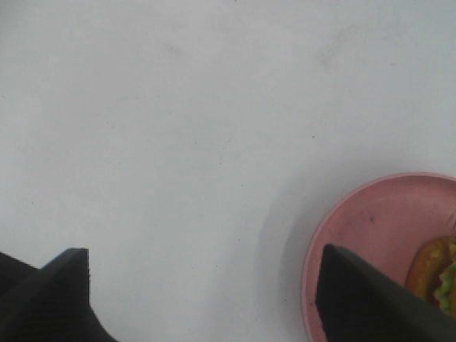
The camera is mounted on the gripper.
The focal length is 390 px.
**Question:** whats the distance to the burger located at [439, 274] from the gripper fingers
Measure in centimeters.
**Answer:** 23.5

